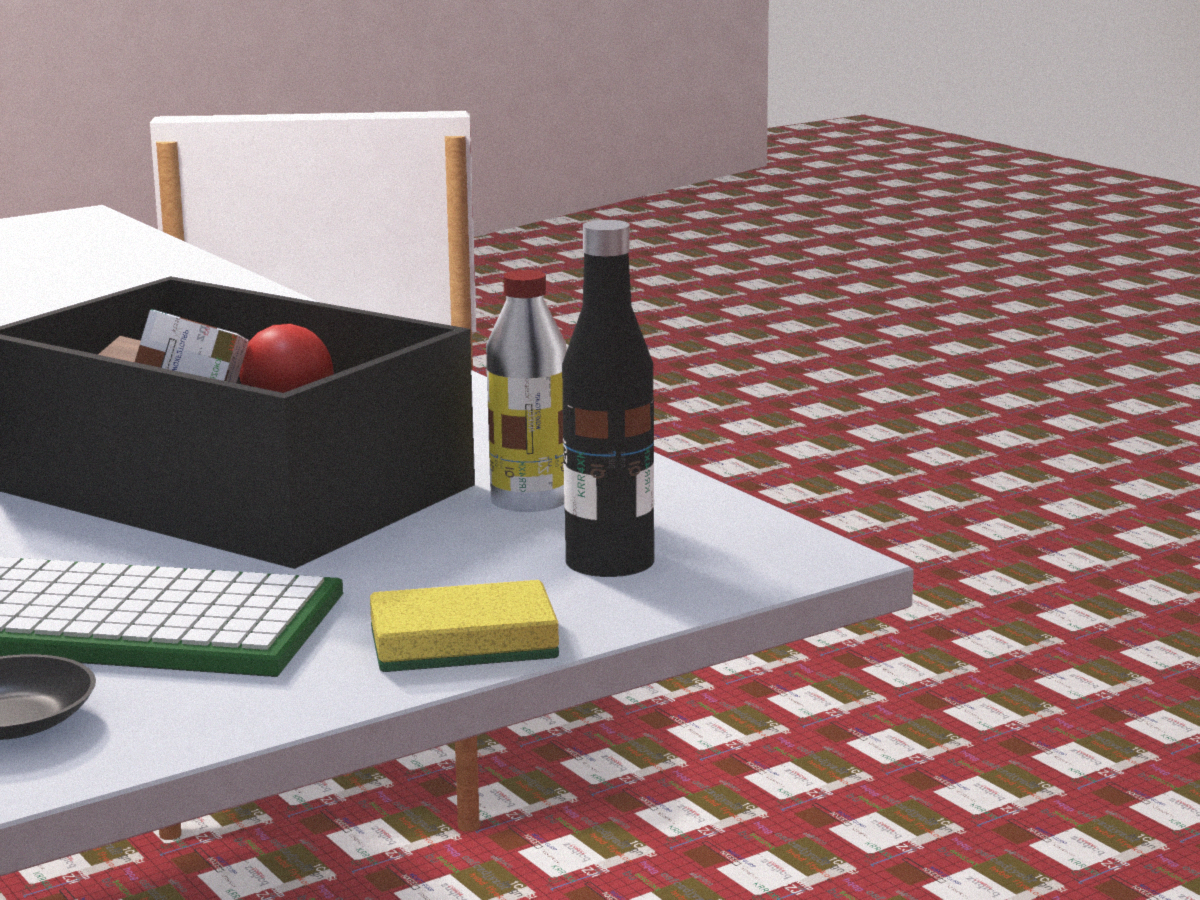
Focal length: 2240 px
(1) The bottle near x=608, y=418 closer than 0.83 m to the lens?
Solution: Nope
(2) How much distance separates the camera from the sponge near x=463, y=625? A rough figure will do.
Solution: 1.3 m
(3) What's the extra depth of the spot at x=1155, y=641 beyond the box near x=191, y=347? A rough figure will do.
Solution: 1.8 m
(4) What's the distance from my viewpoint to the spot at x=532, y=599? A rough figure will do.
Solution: 1.4 m
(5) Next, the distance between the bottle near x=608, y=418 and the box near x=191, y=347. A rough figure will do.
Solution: 0.3 m
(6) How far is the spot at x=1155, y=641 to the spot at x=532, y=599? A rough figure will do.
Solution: 2.2 m
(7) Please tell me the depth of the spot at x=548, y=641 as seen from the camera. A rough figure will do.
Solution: 1.4 m
